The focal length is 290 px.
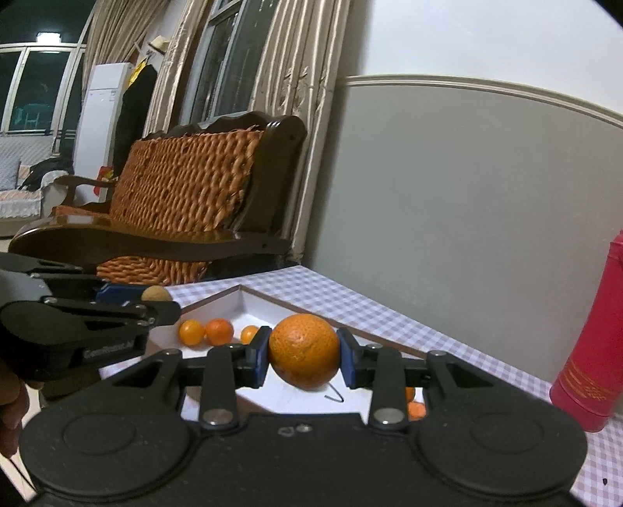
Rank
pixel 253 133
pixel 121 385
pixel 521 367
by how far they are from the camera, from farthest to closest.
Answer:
pixel 253 133 > pixel 521 367 > pixel 121 385

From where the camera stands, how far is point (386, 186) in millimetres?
662

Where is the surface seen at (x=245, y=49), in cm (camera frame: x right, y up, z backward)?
(-34.1, 119.9, -126.9)

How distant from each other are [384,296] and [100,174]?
7.812 feet

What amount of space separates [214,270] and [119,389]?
662 mm

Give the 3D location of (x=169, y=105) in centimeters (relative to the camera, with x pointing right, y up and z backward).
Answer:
(-92.5, 107.1, -157.6)

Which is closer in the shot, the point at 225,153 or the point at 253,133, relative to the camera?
the point at 253,133

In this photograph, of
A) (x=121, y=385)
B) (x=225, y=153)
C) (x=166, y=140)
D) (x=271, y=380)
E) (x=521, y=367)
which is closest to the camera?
(x=121, y=385)

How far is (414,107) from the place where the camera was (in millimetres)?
585

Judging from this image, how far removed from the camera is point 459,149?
1.733 ft

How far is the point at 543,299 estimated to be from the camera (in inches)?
16.74

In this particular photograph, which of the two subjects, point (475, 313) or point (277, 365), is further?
point (475, 313)

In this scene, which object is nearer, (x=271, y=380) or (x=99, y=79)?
(x=271, y=380)

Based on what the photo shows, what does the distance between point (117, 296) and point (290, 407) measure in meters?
0.209

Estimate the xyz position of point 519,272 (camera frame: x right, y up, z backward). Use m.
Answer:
(0.421, -0.014, -0.462)

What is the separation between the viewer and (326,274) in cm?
80.6

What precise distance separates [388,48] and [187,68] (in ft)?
5.265

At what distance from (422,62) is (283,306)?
2.223ft

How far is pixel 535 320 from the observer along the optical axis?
43.7cm

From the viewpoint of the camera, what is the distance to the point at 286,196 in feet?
2.573

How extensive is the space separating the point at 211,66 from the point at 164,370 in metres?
2.174

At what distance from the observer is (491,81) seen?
1.451 feet

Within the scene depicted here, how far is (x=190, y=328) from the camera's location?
34.3 cm
